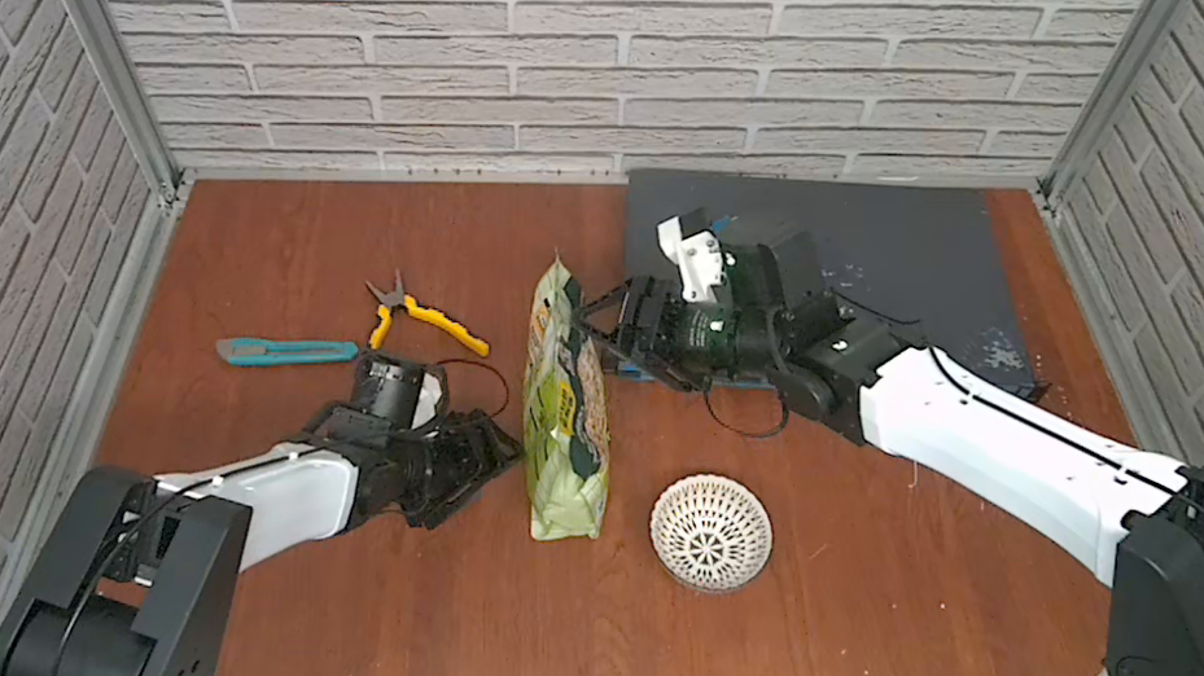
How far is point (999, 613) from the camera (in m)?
0.882
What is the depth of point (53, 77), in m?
1.009
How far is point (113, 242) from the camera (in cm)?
115.1
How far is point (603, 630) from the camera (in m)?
0.871
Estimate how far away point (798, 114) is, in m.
1.200
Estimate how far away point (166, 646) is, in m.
0.458
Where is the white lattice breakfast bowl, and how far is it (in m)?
(710, 532), 0.915 m
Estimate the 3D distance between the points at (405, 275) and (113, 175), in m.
0.385
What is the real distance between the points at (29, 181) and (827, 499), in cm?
87.7
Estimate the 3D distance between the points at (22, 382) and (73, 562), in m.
0.568
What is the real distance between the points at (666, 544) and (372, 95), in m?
0.650
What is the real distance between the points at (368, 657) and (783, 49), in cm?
80.2
